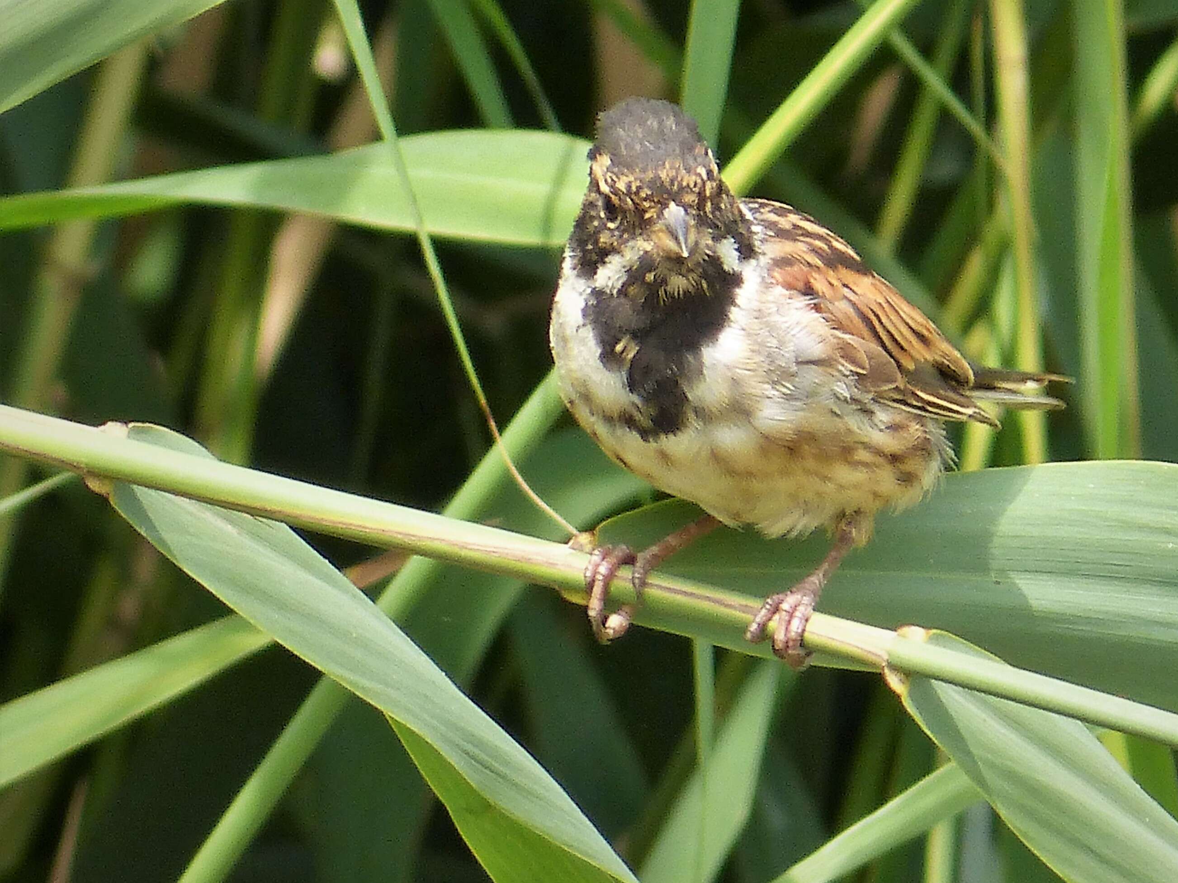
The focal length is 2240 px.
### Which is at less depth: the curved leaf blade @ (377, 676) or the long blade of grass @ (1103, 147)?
the curved leaf blade

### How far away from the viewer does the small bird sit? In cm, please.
41.9 cm

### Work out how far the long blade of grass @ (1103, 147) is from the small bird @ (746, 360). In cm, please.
7.6 cm

